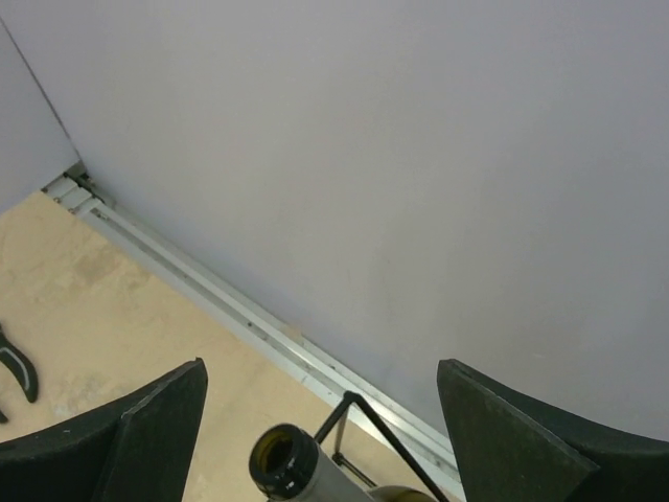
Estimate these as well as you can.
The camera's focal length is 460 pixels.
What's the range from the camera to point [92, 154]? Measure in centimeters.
56 cm.
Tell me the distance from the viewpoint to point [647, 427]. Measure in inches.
11 in.
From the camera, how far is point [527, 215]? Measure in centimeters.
22 cm.
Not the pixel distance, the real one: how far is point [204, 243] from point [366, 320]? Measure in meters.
0.22 m.
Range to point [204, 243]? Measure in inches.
20 in.
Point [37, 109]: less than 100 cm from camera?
Yes.
